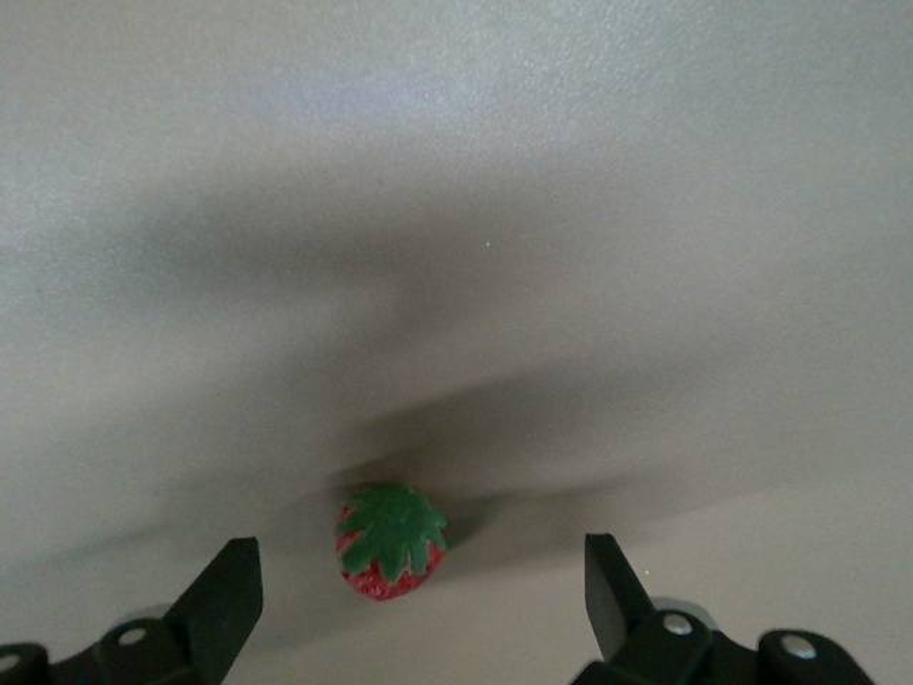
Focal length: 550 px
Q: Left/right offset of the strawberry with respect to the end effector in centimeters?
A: left: 0.8 cm
